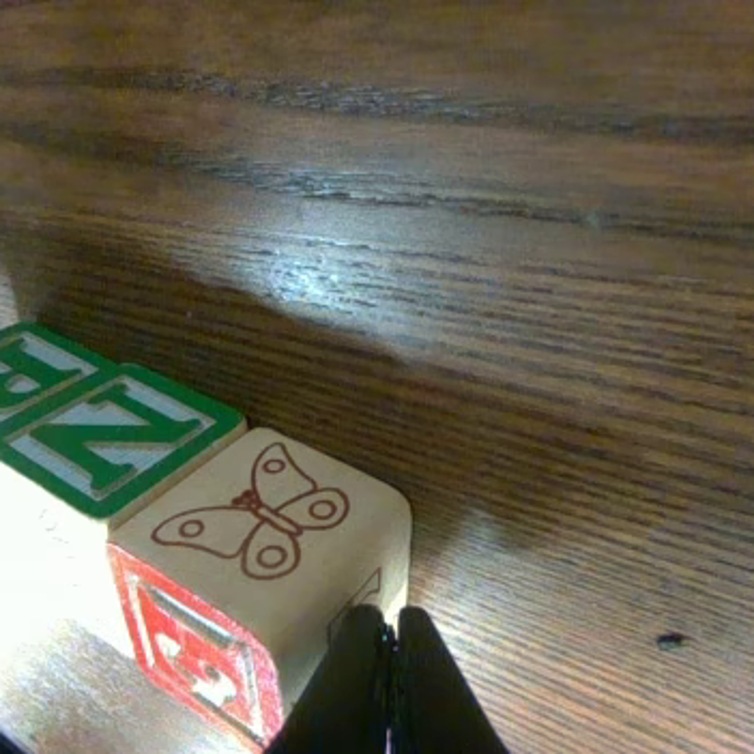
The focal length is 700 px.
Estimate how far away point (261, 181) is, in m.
0.089
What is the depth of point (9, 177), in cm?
12.0
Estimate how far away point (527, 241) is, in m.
0.072
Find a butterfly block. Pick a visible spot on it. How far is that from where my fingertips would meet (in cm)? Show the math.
Where the fingertips would meet: at (383, 640), depth ≈ 9.5 cm
Butterfly block: at (269, 546), depth ≈ 9.0 cm
Ahead = object depth - fingertip depth = 9.0 - 9.5 = -0.5 cm
Right of the fingertips ≈ -1.5 cm
Down from the fingertips ≈ -1.4 cm
Straight-line distance = √(ahead² + right² + down²) = √((-0.5)² + (-1.5)² + (-1.4)²) = 2.1 cm
